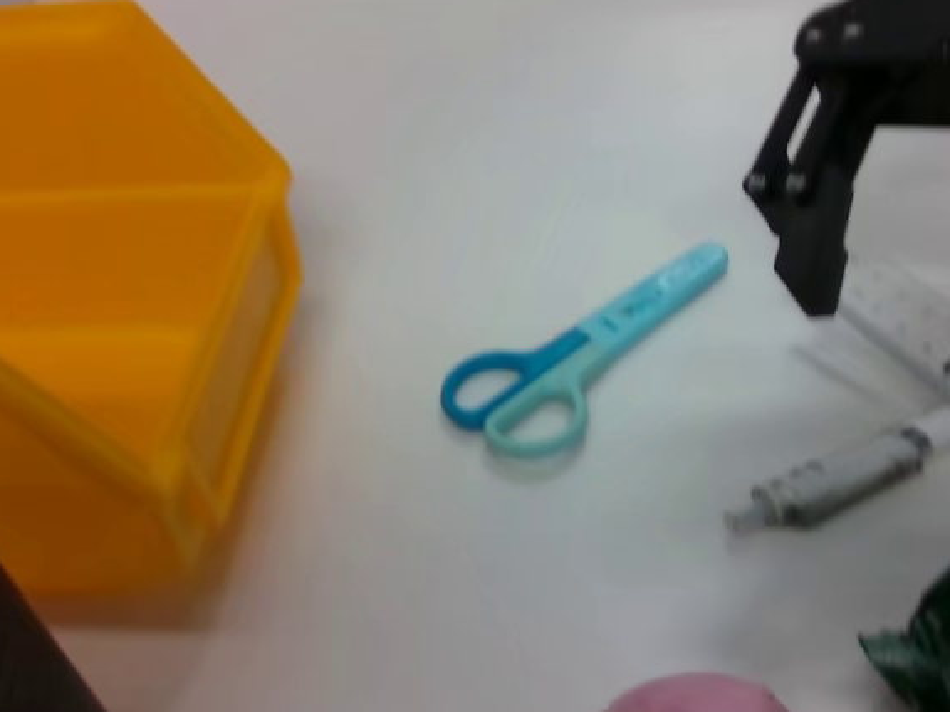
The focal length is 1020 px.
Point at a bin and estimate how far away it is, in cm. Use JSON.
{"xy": [109, 287], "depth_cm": 36.3}
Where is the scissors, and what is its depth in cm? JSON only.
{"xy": [586, 356], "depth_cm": 33.7}
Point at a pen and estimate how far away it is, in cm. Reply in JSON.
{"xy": [863, 474], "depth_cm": 29.1}
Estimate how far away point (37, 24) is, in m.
0.305
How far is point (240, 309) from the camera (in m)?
0.298
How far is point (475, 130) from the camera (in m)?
0.462
